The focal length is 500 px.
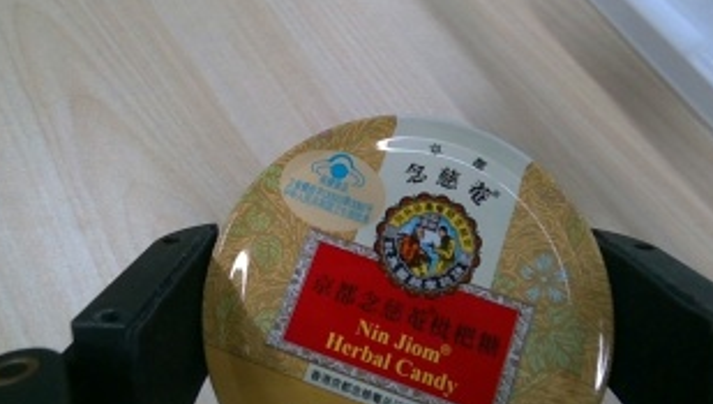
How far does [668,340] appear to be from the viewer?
7.0cm

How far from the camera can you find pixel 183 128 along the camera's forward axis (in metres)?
0.16

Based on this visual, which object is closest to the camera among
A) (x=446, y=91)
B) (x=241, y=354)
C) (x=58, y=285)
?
(x=241, y=354)

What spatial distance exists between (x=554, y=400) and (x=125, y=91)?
0.15 m

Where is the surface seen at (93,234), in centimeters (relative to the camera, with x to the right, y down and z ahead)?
(-7.8, 1.0, 14.7)

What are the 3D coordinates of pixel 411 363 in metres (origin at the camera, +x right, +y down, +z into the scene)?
(0.008, 0.023, 0.070)

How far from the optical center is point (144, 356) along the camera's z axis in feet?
0.20

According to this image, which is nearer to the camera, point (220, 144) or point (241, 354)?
point (241, 354)

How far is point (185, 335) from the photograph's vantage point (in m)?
0.07

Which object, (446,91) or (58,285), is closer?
(58,285)

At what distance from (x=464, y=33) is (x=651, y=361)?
0.410 feet

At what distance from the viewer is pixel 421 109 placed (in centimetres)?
16.1

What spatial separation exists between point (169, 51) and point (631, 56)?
0.15 metres

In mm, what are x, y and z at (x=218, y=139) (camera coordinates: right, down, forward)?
(-43, -19, 157)

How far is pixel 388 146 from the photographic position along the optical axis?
7.8 centimetres

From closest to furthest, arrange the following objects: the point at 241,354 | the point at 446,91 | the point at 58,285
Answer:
1. the point at 241,354
2. the point at 58,285
3. the point at 446,91

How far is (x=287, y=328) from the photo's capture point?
0.233 feet

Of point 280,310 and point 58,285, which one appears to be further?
point 58,285

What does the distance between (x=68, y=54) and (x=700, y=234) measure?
8.16 inches

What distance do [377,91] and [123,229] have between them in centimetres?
8.9

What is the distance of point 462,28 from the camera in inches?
6.69

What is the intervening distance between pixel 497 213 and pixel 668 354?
3.1cm

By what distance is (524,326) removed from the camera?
71 mm
